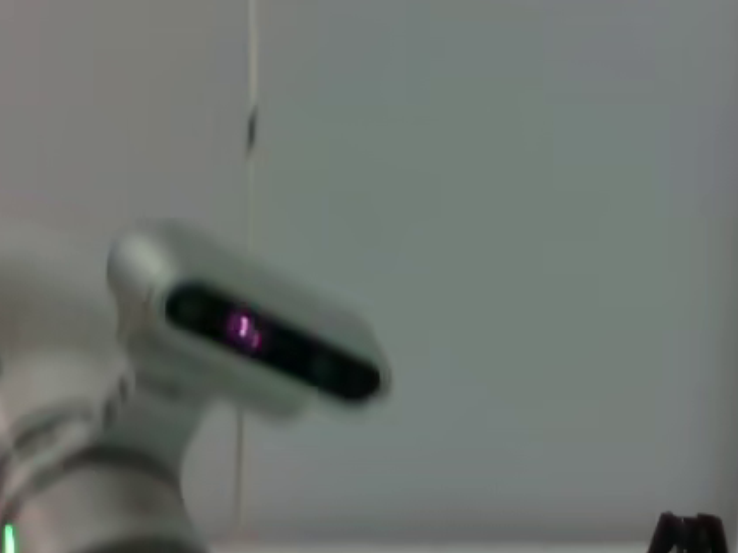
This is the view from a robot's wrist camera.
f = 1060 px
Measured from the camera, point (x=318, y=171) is 69.4 cm away.
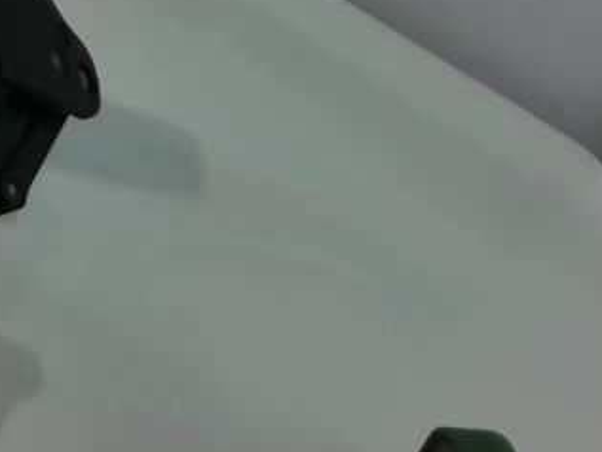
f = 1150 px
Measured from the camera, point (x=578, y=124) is 77.0 cm away.
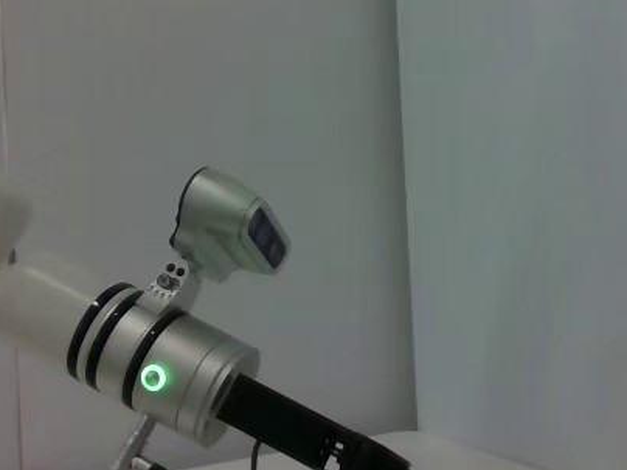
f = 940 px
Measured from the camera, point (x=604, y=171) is 68.9 cm away.
